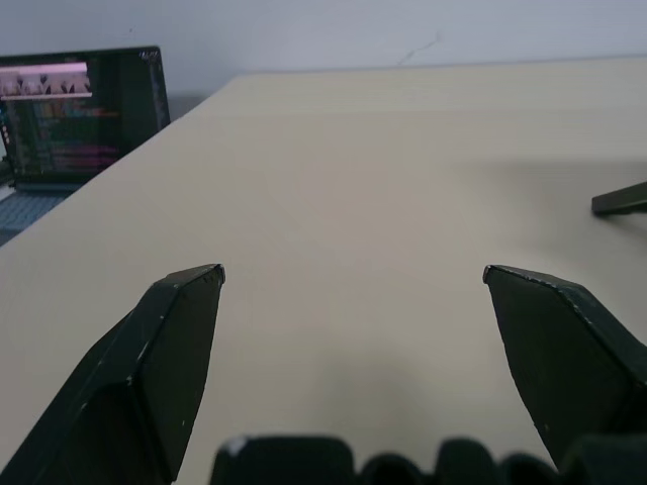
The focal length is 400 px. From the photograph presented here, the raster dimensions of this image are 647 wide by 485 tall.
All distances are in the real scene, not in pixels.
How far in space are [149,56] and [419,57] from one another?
42.6cm

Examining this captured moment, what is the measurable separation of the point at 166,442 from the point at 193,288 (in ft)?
0.094

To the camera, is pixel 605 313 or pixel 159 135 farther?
pixel 159 135

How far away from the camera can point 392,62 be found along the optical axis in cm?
64.9

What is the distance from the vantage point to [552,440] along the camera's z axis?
0.075m

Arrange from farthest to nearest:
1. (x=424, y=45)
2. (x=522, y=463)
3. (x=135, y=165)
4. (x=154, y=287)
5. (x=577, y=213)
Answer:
(x=424, y=45), (x=135, y=165), (x=577, y=213), (x=154, y=287), (x=522, y=463)

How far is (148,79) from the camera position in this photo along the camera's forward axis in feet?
2.064

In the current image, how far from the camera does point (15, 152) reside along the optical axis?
2.276ft

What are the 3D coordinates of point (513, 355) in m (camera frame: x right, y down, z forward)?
(0.043, 0.025, 0.090)

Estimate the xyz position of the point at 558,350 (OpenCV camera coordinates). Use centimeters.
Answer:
(4.4, 2.0, 7.3)

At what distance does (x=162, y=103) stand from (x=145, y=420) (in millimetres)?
683

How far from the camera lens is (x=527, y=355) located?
84 millimetres

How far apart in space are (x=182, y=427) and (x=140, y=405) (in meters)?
0.016

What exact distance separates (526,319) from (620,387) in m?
0.025

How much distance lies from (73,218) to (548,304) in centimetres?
32.0

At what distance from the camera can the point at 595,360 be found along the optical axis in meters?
0.065

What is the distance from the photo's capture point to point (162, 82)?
2.097ft

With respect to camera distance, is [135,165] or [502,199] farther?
[135,165]

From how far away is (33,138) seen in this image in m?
0.680

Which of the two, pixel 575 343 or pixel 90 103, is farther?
pixel 90 103

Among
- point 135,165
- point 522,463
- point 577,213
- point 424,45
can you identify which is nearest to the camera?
point 522,463

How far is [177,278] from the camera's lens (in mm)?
82

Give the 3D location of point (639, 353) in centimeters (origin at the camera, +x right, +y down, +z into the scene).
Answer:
(5.0, 1.7, 6.2)
